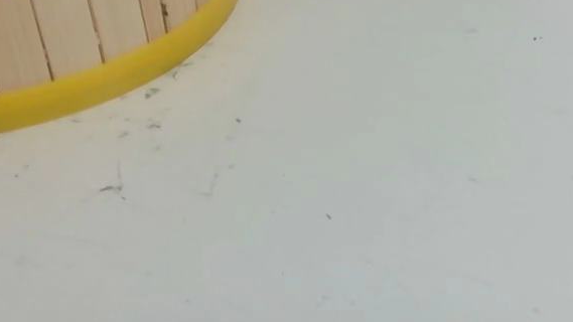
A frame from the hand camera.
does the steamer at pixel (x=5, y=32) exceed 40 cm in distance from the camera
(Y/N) N
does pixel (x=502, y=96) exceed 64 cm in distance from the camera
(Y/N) N
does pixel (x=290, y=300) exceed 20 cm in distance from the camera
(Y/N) Y
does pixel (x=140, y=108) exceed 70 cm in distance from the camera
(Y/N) N
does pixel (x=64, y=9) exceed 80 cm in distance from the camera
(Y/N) N
